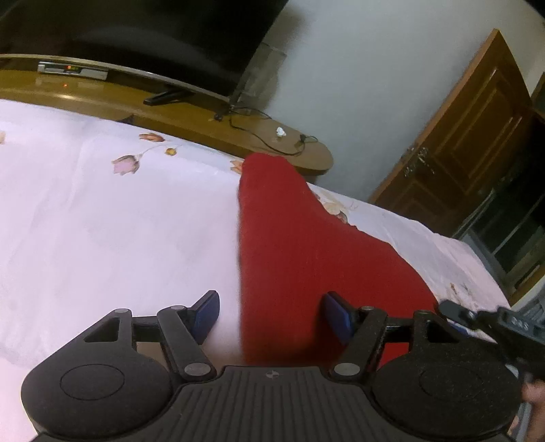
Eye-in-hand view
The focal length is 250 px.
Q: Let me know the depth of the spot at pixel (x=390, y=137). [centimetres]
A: about 116 centimetres
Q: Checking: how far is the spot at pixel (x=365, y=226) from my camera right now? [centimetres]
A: about 41 centimetres
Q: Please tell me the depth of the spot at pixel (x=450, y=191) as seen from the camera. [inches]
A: about 52 inches
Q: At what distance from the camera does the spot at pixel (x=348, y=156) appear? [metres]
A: about 1.21 metres
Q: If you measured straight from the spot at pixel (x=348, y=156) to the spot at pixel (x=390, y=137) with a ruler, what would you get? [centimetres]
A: about 26 centimetres
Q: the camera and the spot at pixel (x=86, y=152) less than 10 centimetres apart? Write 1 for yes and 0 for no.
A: 0
